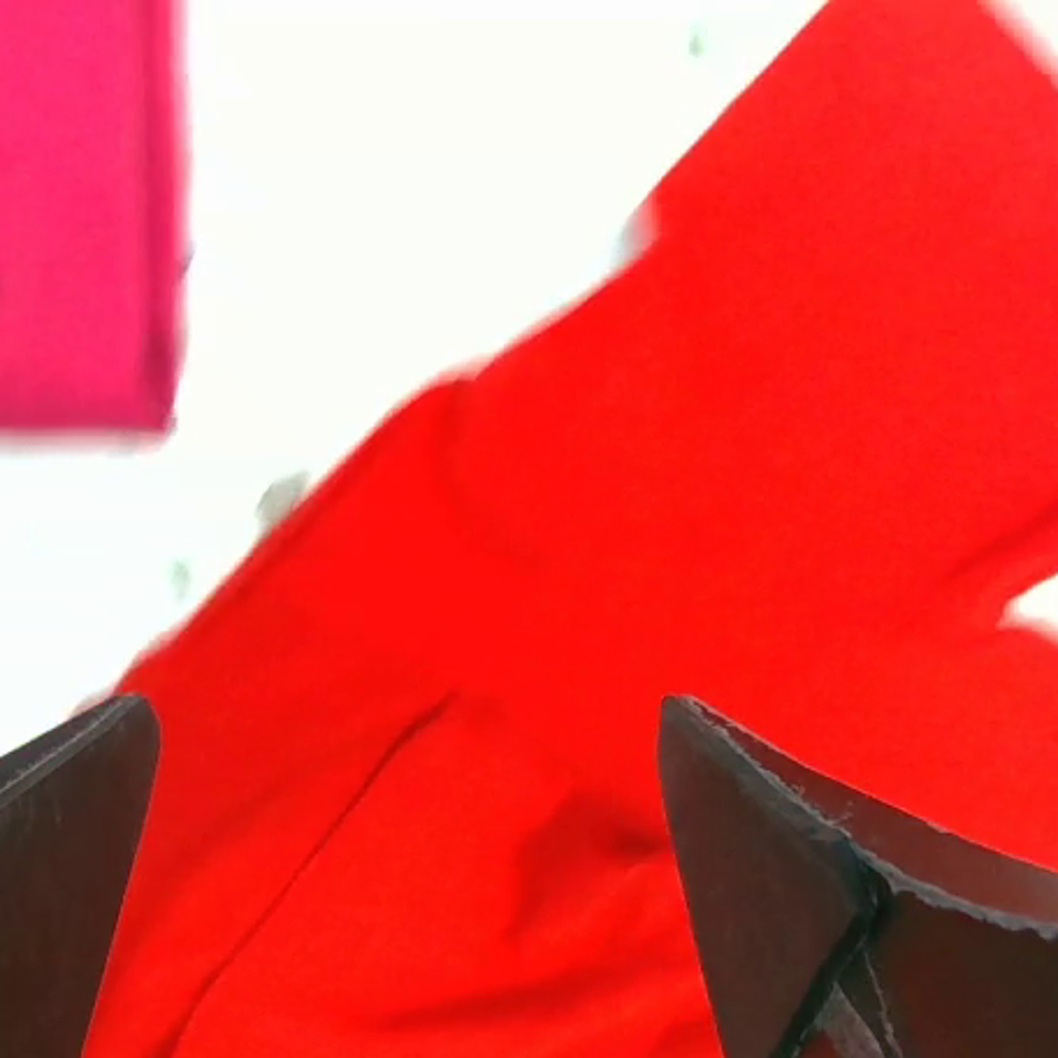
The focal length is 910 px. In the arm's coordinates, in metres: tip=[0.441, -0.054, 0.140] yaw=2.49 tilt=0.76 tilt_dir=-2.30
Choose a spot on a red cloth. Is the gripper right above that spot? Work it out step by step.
Red cloth: at (766, 486)
Where the gripper would land: (389, 614)
Gap right in the image ≈ 0.114 m
Gap up in the image ≈ 0.038 m
Image right, in the arm's axes = (cos(yaw), sin(yaw)) = (cos(2.49), sin(2.49)) = (-0.795, 0.606)
Image up, in the arm's axes = (-sin(yaw), cos(yaw)) = (-0.606, -0.795)
Move = gap right × image right + gap up × image up = 0.114 × (-0.795, 0.606) + 0.038 × (-0.606, -0.795) = (-0.114, 0.039) m
Target = tip + move = (0.441, -0.054) + (-0.114, 0.039) = (0.327, -0.015) m
Distance to move = √((-0.114)² + 0.039²) = 0.120 m
Lined up (within 0.02 m)? 0.120 ≥ 0.02, so no
